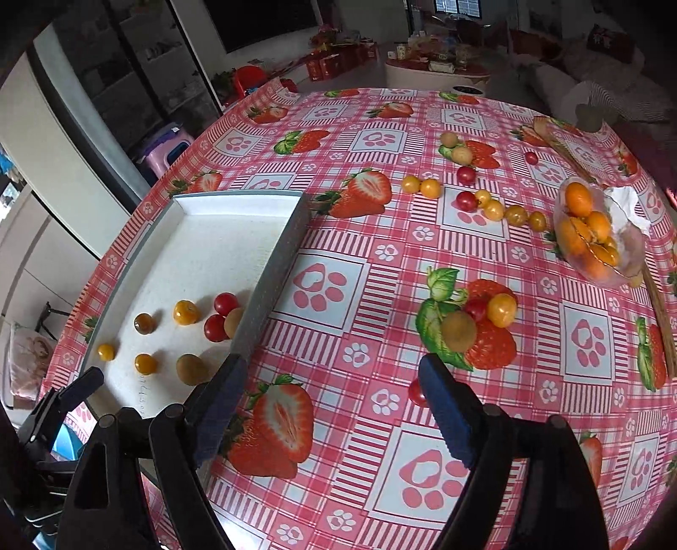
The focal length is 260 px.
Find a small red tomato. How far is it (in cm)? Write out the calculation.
Pixel: (215, 333)
Edges: (212, 314), (216, 342)
Span in the image = sqrt((216 - 212)^2 + (342 - 314)^2) = 28 px
Actual span: about 2.3 cm
Depth = focal length * actual span / span in the image = 260 * 2.3 / 28 = 21.4 cm
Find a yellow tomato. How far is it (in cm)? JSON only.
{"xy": [502, 308], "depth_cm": 15.7}
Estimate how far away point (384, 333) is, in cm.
18.7
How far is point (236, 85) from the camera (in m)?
1.449
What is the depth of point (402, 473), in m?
0.135
